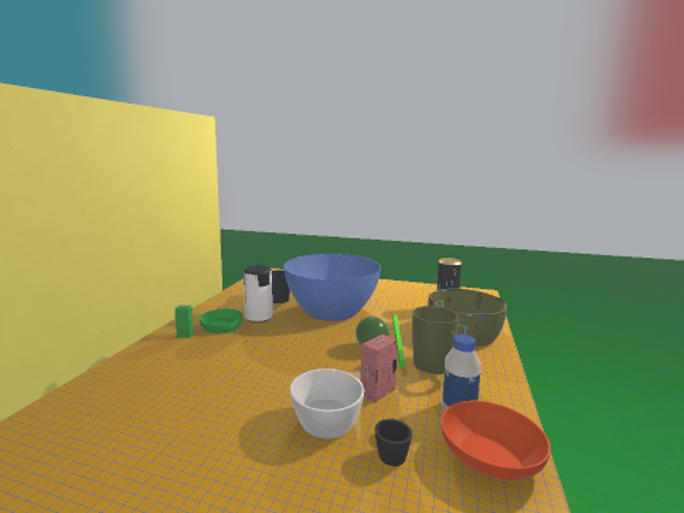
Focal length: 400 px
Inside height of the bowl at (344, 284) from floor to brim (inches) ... 4
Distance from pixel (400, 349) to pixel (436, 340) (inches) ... 4
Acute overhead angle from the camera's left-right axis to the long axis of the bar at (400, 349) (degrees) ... 86
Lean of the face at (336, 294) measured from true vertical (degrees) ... 16
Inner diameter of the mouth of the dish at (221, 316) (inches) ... 3
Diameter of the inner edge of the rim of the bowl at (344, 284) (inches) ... 9
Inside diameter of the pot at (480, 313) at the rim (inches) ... 6
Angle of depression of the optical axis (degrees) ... 14
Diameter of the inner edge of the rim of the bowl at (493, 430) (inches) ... 5
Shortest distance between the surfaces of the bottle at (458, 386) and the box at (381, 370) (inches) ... 3
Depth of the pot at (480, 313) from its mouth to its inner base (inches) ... 3
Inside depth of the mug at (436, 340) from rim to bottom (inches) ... 4
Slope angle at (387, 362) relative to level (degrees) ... 90
